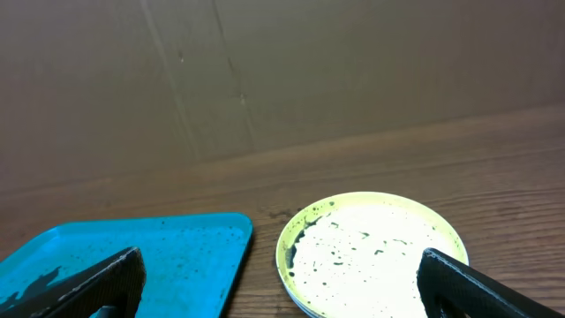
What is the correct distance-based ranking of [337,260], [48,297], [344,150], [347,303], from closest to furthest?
[48,297] < [347,303] < [337,260] < [344,150]

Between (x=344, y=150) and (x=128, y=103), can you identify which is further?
(x=128, y=103)

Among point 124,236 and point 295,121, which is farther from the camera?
point 295,121

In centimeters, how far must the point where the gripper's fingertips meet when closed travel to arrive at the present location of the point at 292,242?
25.5

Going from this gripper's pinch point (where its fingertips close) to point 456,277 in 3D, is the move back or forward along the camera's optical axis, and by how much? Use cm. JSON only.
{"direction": "back", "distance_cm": 2.0}

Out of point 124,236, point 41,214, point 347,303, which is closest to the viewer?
point 347,303

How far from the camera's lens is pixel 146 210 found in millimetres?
529

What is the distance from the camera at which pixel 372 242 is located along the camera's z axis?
12.52 inches

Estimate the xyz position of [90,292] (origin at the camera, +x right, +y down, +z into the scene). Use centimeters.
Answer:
(-4.6, 3.3, 6.9)

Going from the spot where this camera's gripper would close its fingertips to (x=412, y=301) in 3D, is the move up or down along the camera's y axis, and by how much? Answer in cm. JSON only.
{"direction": "down", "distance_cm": 9.1}

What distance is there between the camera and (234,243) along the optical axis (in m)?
0.384

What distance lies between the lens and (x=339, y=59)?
530 millimetres

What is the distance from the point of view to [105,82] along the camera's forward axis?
0.614m

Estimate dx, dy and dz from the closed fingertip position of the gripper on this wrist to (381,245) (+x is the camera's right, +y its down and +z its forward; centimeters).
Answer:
(11.1, 6.0, 21.7)

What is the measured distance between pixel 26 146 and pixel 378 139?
2.785ft

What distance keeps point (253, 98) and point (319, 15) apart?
0.647 ft

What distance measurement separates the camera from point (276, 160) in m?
0.591

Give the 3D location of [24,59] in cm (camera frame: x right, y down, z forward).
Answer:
(-55.3, -21.3, 61.4)

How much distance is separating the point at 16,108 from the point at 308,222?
29.77 inches

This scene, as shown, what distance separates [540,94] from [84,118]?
36.79 inches

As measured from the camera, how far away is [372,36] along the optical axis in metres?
0.505

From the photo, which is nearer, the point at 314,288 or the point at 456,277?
the point at 456,277

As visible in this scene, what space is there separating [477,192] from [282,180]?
28.8cm

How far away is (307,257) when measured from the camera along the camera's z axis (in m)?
0.317

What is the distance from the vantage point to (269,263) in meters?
0.342

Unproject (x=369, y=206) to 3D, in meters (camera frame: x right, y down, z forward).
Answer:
(0.115, 0.062, 0.367)

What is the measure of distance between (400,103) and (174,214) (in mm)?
464
